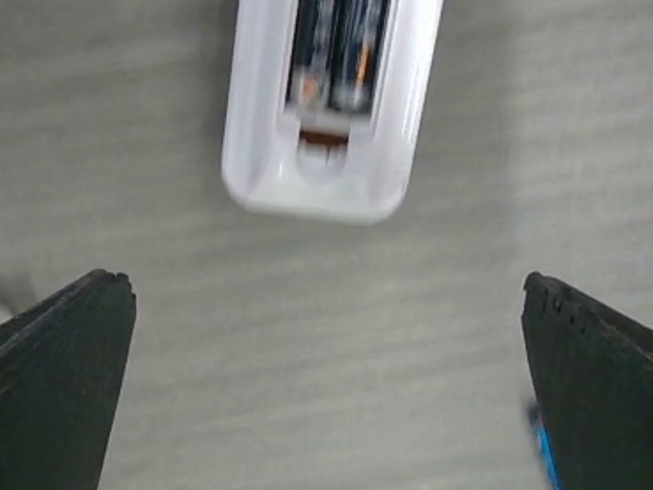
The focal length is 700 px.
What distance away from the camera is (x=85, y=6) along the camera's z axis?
0.578ft

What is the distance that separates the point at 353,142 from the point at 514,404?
0.358ft

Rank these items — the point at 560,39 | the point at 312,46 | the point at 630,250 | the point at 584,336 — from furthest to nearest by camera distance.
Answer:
the point at 630,250
the point at 560,39
the point at 312,46
the point at 584,336

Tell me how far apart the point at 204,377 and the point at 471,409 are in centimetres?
8.6

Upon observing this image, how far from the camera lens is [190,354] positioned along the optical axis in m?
0.215

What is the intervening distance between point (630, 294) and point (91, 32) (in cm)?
17.4

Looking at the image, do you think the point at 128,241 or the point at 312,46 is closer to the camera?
the point at 312,46

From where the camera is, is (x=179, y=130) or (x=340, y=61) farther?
(x=179, y=130)

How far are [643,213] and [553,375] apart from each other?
96mm

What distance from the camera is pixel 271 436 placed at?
228 millimetres

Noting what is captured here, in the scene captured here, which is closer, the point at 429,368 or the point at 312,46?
the point at 312,46

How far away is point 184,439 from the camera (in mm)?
227

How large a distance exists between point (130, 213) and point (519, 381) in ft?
0.430

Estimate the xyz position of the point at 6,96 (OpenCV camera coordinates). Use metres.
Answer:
(-0.085, -0.040, 0.184)

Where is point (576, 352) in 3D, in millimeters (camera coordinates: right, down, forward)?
(42, 18, 118)

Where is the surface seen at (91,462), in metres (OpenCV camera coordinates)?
(-0.042, 0.039, 0.127)

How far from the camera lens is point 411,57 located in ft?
0.549

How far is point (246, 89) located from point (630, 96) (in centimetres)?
10.7

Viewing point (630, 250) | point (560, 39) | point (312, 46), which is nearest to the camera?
point (312, 46)

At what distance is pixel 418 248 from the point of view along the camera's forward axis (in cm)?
20.5

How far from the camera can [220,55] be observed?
0.597 ft

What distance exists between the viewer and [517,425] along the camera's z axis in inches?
9.06

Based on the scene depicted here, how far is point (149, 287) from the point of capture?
206 millimetres
